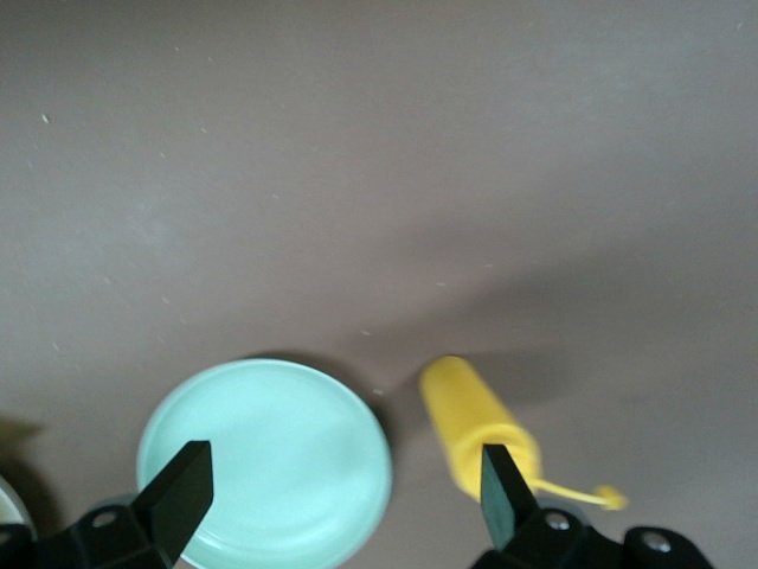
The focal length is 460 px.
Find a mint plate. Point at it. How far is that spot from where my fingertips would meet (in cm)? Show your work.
Where the fingertips would meet: pixel (351, 453), depth ≈ 16.4 cm
Mint plate: pixel (267, 464), depth ≈ 38.8 cm
Forward = object depth - fingertip depth = 38.8 - 16.4 = 22.4 cm
Right of the fingertips ≈ -8.7 cm
Down from the fingertips ≈ 9.1 cm
Distance = sqrt(forward^2 + right^2 + down^2) = sqrt(22.4^2 + (-8.7)^2 + 9.1^2) = 25.7 cm
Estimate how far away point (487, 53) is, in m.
0.36
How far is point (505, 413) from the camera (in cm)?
28.1
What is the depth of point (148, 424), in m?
0.38
